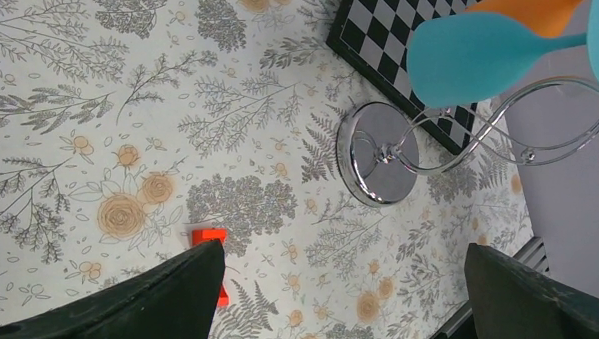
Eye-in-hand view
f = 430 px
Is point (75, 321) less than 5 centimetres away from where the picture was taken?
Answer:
No.
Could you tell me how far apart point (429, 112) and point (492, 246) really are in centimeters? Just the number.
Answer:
29.7
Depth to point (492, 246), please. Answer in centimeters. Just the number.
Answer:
75.4
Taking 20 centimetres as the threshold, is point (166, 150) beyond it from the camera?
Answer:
Yes.
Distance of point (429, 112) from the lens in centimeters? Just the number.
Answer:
65.2
